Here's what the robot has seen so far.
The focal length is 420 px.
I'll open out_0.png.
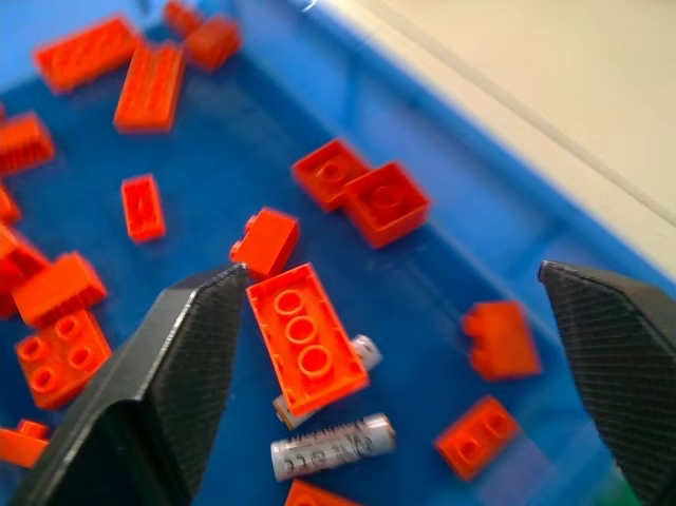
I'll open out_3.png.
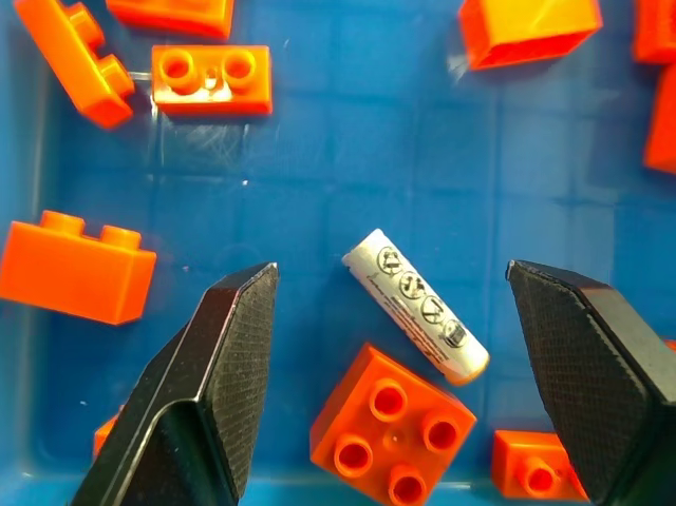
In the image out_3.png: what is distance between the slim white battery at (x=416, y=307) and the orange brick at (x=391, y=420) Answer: 3.2 cm
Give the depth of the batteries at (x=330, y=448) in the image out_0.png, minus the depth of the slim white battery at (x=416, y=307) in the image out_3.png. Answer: 3.5 cm
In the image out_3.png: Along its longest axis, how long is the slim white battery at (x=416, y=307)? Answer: 5.2 cm
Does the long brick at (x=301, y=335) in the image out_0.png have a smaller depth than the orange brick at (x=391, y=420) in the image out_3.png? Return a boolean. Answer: false
